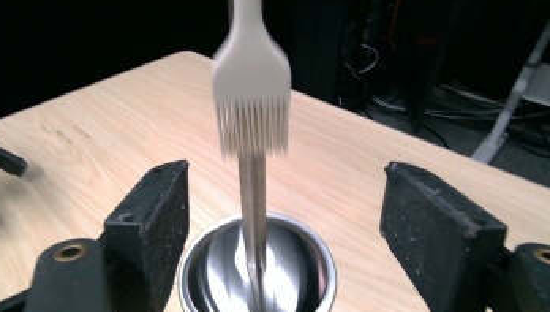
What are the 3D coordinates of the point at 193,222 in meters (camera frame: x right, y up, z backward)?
(-0.088, -0.071, -0.363)

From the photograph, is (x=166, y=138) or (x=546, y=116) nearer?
(x=166, y=138)

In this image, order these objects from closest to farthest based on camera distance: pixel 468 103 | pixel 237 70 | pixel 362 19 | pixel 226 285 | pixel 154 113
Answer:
pixel 237 70, pixel 226 285, pixel 154 113, pixel 362 19, pixel 468 103

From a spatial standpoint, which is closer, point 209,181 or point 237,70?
point 237,70

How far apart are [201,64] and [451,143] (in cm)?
117.9

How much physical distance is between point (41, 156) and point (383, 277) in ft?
1.473

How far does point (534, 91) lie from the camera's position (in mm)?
1252

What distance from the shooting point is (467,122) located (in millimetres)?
1557

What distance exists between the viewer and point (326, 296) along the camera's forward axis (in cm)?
30.0

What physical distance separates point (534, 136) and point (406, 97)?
0.532 metres

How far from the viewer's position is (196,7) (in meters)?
1.263

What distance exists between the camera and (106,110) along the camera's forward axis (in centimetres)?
53.3

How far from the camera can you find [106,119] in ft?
1.687

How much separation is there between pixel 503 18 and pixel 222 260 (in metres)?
1.754

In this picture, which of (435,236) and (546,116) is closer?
(435,236)

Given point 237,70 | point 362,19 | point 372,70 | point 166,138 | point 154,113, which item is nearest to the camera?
point 237,70

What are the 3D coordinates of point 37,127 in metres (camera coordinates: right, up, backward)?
(-0.362, 0.043, -0.497)

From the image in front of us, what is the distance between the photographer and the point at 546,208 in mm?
382

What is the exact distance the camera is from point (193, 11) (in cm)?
126.3

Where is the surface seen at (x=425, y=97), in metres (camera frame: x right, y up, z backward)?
(0.570, 0.222, -1.343)

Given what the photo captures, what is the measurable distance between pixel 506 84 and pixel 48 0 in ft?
6.083

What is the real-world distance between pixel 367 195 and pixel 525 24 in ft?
5.212

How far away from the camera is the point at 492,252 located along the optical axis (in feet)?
0.227
